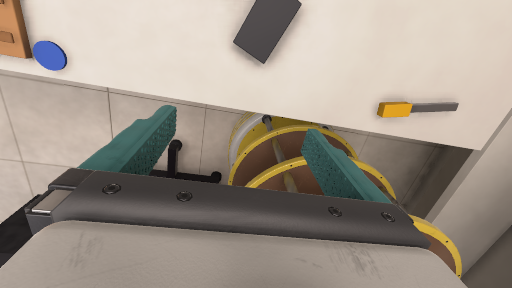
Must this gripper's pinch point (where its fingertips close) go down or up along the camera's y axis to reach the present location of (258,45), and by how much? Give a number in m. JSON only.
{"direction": "up", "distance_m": 0.157}

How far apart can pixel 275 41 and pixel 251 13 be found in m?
0.058

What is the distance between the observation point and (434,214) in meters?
0.876

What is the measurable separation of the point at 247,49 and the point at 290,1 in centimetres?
9.9

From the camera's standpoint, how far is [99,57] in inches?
15.02

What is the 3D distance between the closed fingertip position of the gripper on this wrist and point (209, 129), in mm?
1094

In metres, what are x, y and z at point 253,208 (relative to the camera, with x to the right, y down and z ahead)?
(-0.001, 0.020, 0.068)

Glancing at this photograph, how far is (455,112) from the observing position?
48.6 cm

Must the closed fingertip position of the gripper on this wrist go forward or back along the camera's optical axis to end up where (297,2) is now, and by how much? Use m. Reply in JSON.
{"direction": "forward", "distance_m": 0.159}

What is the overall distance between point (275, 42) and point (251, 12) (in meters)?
0.060

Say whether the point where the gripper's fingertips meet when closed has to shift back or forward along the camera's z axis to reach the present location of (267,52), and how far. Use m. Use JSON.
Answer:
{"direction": "forward", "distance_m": 0.188}

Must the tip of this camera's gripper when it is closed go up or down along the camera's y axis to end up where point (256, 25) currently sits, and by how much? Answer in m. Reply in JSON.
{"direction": "up", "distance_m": 0.184}

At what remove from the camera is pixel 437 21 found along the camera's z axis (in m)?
0.399

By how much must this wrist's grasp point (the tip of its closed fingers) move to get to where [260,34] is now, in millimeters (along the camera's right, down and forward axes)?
(19, -172, 175)

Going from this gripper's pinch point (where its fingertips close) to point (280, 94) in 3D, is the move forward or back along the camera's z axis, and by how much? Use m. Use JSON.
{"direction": "forward", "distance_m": 0.251}

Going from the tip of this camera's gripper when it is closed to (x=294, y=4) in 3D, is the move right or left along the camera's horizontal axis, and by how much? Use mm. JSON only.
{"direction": "right", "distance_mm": 73}

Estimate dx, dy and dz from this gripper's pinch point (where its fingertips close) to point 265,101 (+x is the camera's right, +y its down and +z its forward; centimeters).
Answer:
(3.1, -7.6, 25.6)

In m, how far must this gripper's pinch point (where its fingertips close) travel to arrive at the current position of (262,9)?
0.260

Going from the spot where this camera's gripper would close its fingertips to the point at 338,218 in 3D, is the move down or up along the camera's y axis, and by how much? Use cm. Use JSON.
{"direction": "down", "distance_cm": 3.6}

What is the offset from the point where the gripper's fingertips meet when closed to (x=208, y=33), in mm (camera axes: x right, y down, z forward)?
(-72, -183, 193)
